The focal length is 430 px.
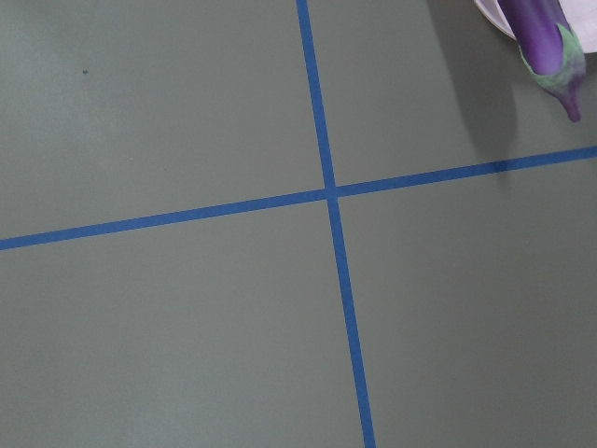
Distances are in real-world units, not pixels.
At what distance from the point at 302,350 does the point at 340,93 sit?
0.788 ft

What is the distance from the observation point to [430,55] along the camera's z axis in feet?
1.302

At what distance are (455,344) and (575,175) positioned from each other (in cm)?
18.5

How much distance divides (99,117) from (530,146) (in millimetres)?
403

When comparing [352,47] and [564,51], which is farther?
[352,47]

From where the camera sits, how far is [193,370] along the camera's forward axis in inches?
16.00

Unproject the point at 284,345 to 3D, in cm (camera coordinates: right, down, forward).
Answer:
(-1.3, 11.1, 40.1)

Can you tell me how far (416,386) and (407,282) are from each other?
0.095m

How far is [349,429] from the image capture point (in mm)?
395

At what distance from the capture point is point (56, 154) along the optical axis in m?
0.420

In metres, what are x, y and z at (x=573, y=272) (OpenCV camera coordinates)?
(0.244, 0.041, 0.384)

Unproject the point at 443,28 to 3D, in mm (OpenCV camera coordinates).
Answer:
(133, -181, 397)

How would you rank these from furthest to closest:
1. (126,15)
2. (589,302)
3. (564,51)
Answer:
(126,15) → (589,302) → (564,51)

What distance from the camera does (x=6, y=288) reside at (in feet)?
1.380

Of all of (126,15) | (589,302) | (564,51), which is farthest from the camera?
(126,15)

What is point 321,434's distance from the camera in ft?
1.302

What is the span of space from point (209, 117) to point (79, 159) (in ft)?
0.436

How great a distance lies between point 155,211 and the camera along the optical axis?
412mm

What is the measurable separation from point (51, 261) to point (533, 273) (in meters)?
0.449

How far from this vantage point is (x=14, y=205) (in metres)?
0.422

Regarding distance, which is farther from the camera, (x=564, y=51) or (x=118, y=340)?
(x=118, y=340)

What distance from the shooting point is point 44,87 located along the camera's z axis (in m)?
0.422
